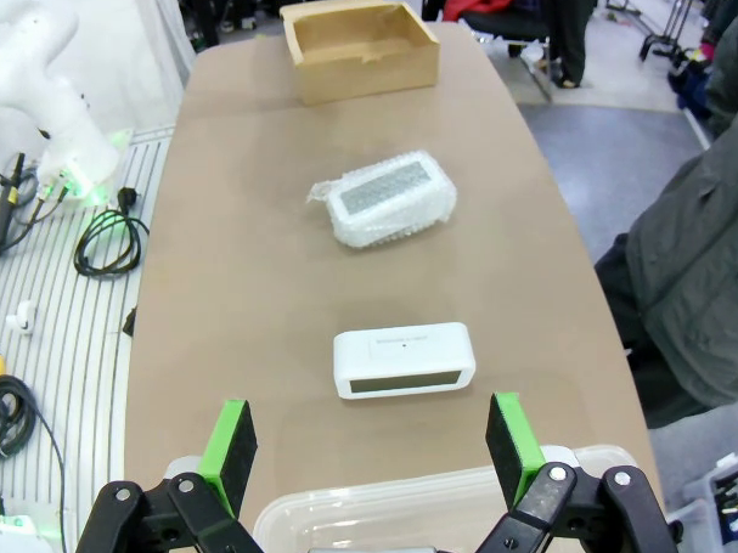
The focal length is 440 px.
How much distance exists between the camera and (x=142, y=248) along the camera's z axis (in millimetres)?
729

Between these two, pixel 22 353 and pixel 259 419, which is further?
pixel 22 353

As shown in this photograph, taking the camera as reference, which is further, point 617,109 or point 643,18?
point 643,18

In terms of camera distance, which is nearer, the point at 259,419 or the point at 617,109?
the point at 259,419

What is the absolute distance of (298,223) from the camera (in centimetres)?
58.2

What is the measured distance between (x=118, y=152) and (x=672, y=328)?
3.694 ft

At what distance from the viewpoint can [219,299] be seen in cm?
52.5

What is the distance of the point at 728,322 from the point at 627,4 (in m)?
3.963

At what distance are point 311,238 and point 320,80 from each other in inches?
11.65

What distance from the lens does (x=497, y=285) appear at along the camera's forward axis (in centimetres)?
52.5

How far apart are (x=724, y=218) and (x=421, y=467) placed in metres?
0.508

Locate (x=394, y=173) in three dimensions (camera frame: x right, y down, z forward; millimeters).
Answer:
(32, -128, 538)

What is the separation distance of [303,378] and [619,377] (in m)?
0.366

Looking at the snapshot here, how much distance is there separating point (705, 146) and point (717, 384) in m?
2.192

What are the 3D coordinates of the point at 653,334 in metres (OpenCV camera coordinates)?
(0.479, 0.096, 0.635)

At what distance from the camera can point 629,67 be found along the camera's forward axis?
2436 mm

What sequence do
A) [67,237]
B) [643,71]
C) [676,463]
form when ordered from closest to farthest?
1. [67,237]
2. [676,463]
3. [643,71]

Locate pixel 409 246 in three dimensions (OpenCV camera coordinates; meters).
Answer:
(0.051, -0.038, 0.557)

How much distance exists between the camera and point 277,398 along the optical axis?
460 millimetres

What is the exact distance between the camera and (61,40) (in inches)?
22.77

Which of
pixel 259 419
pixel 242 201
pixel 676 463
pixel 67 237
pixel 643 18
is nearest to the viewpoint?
pixel 259 419

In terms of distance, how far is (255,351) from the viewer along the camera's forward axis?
19.19 inches

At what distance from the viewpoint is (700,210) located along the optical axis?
502mm
